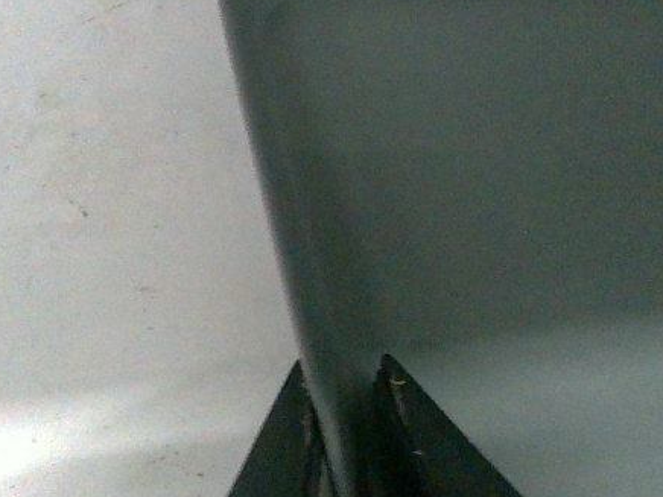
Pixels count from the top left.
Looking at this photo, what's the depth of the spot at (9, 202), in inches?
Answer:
4.9 inches.
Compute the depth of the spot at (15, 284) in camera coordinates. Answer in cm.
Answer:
11.4 centimeters.
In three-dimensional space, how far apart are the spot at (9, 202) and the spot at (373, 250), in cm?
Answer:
7.6 centimeters.
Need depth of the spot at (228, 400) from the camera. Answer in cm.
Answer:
10.6 centimeters.
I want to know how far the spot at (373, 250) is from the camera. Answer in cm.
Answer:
12.1 centimeters.
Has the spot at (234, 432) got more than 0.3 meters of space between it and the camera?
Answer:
No.
